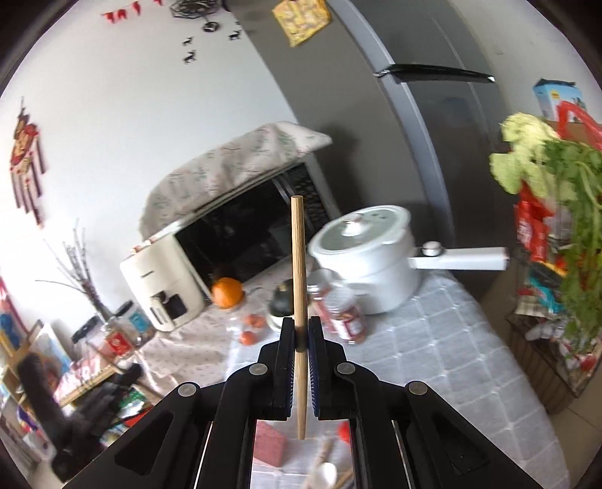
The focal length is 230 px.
the thin pale wooden chopstick seen at (298, 301) camera distance = 11.4 cm
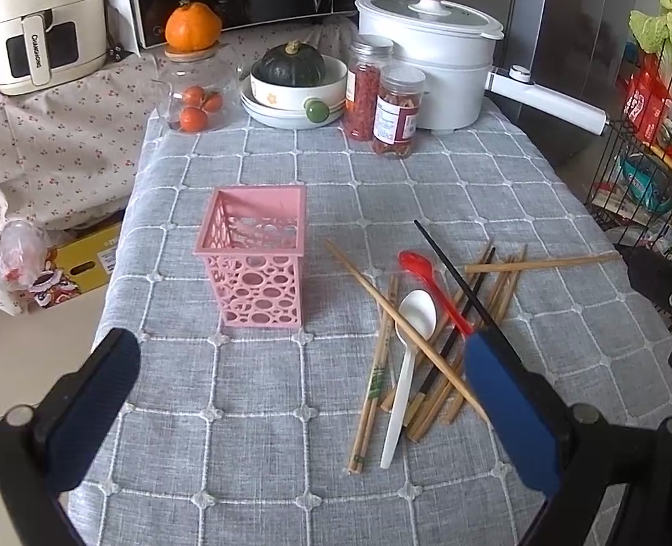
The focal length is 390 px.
the surface at (555, 60) camera distance = 64.4 cm
